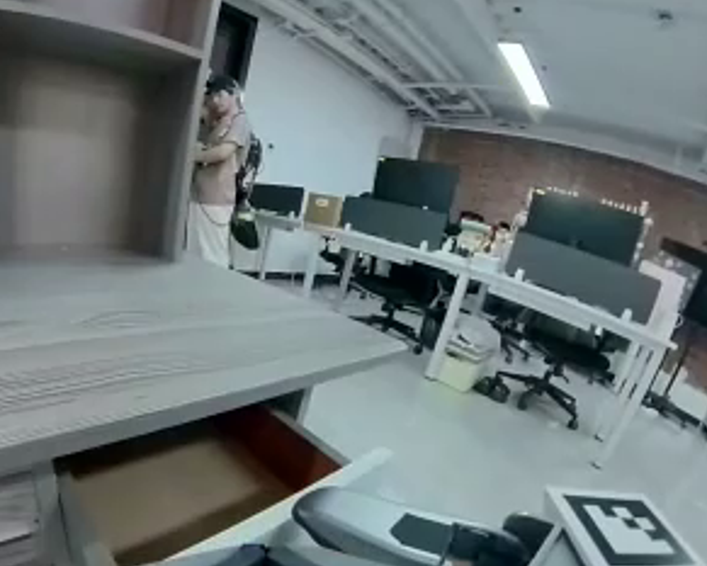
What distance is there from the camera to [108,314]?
0.227 metres

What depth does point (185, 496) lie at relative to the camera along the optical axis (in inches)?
8.85

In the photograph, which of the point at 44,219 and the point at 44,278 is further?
the point at 44,219

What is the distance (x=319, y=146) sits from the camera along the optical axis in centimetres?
413.1

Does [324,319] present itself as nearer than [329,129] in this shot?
Yes

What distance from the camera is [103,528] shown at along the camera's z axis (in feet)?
0.546

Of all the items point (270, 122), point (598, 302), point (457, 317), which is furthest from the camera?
point (270, 122)

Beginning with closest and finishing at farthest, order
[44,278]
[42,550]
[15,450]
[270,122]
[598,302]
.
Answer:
[15,450]
[42,550]
[44,278]
[598,302]
[270,122]

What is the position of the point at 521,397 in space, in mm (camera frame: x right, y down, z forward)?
(1115, 690, 2301)

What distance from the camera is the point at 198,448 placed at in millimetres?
265

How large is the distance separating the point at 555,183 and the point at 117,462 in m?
5.371

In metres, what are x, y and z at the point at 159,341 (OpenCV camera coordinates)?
(-0.121, 0.033, 0.206)

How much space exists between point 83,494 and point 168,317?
146 millimetres

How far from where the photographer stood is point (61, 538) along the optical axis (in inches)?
5.33

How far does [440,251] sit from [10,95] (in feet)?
7.466

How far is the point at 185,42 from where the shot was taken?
0.452 meters

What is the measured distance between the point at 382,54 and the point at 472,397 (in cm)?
369.6

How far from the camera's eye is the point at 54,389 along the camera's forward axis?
0.409 ft

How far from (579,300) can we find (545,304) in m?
0.185

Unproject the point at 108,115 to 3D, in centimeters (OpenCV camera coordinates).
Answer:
(-33.0, -26.1, 45.0)

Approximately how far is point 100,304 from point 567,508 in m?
0.322

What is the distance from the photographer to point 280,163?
12.518ft

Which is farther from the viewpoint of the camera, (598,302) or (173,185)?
(598,302)
